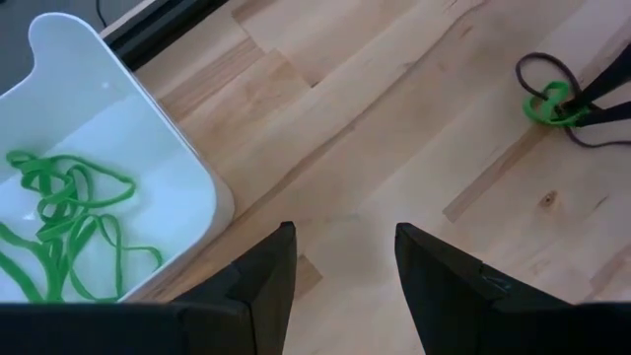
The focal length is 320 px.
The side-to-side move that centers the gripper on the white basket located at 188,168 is 10 centimeters to the left.
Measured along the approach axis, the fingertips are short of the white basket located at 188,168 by 12 centimeters.
